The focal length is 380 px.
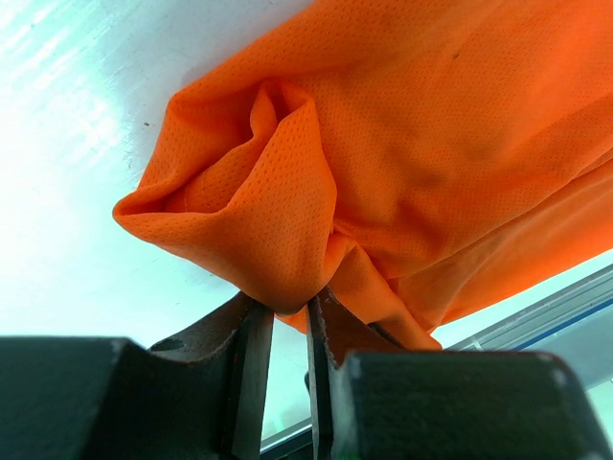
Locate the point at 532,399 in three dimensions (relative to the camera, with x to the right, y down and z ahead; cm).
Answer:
(1.9, 1.4, 3.1)

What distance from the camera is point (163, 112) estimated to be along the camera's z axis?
10.0 centimetres

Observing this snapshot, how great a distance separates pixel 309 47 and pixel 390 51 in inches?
0.91

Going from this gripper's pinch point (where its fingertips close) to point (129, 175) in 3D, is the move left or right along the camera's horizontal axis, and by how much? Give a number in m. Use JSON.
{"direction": "left", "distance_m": 0.046}

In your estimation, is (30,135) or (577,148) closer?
(30,135)

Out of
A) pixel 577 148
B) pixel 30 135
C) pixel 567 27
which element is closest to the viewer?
pixel 30 135

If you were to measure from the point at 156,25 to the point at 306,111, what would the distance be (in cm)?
4.1

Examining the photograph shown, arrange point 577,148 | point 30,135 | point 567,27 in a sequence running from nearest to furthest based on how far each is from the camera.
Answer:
point 30,135 → point 567,27 → point 577,148

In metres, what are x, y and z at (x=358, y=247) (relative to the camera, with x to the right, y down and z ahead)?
(0.021, 0.006, 0.150)

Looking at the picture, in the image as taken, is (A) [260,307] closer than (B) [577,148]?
Yes

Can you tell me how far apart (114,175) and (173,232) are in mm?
27

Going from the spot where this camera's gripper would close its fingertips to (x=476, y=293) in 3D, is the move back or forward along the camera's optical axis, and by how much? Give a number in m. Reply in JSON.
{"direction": "forward", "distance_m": 0.065}

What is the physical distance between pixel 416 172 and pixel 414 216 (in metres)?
0.02

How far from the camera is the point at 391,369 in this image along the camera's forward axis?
32 millimetres

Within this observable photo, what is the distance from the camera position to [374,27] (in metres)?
0.09

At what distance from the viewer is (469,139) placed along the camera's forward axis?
0.432ft

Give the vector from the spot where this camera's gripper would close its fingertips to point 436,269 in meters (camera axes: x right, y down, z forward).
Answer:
(0.070, 0.001, 0.034)

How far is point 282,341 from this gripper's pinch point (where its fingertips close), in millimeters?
76

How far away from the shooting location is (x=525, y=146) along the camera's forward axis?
14.5cm

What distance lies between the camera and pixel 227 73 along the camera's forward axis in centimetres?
9.4

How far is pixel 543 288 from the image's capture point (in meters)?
0.27

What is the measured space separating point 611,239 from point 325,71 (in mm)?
202

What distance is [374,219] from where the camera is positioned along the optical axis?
14.5cm

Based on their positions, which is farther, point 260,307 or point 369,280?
point 369,280

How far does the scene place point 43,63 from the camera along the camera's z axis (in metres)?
0.08

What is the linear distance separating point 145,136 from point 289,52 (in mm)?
45

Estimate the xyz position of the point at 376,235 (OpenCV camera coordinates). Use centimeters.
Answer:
(2.9, 0.1, 15.2)
